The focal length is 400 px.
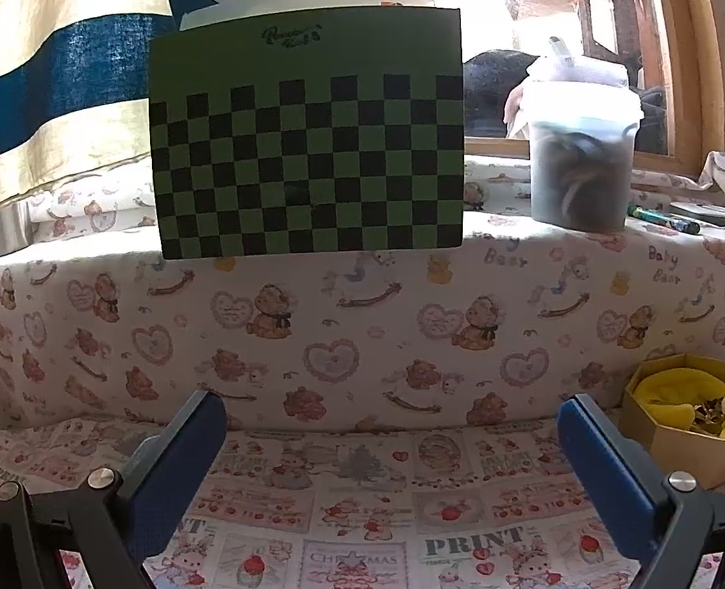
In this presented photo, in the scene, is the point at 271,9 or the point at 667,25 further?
the point at 667,25

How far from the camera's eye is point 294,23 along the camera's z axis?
0.160m

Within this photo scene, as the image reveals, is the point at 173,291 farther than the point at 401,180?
Yes

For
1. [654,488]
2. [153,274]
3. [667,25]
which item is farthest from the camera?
[667,25]

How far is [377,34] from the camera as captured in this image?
163 mm

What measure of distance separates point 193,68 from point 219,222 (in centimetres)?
8.6

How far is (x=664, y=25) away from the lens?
0.290 metres

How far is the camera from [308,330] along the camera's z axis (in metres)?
0.246

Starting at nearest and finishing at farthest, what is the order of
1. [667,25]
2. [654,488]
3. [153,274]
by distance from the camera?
[654,488] → [153,274] → [667,25]

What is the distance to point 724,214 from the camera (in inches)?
9.60

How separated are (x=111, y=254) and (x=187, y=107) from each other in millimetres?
124

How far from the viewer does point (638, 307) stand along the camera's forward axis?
0.233 m

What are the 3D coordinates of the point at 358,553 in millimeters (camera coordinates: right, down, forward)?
(-4, 134, 172)

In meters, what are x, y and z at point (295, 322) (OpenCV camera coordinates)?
(-0.042, 0.017, 0.244)

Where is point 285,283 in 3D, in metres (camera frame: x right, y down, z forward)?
(-0.046, -0.006, 0.235)

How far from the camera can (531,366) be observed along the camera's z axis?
0.820 feet

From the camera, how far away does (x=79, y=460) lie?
22.2 centimetres

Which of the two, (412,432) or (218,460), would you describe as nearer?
(218,460)

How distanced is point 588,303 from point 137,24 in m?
0.366

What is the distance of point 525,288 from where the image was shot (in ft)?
0.763

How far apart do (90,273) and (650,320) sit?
1.362 feet

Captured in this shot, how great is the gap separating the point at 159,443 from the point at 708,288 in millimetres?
348

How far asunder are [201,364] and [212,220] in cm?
10.8
